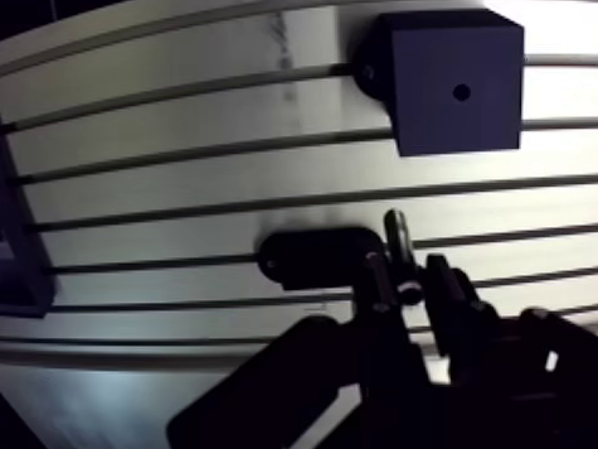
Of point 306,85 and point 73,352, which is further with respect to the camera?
point 73,352

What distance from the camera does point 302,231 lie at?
1.281 ft

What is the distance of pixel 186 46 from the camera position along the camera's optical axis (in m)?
0.31

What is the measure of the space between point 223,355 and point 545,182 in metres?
0.35

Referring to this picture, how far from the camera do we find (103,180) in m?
0.38

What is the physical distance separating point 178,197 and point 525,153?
0.28m

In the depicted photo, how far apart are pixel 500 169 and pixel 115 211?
1.036ft

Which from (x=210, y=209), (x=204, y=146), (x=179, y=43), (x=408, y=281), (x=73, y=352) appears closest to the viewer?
(x=408, y=281)

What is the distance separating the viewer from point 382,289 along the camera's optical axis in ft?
0.49

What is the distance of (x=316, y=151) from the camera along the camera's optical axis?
352mm

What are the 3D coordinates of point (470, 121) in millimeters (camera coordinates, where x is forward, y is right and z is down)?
(258, 97, -59)

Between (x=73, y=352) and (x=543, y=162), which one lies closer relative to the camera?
(x=543, y=162)

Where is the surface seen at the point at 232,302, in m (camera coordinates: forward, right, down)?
(0.443, -0.062, 0.072)

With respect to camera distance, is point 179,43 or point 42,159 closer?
point 179,43

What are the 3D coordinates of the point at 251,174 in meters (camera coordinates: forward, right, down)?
(0.366, -0.036, -0.038)

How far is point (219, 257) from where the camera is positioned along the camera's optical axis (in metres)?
0.42

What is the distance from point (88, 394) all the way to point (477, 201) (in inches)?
19.07

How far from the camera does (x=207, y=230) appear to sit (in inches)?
15.62

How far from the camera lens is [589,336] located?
0.11 metres

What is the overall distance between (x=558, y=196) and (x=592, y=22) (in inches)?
5.73

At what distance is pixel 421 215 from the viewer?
375mm

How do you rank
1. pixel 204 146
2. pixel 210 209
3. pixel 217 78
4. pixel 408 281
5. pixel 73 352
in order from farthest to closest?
1. pixel 73 352
2. pixel 210 209
3. pixel 204 146
4. pixel 217 78
5. pixel 408 281

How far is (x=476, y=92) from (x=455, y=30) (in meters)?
0.04
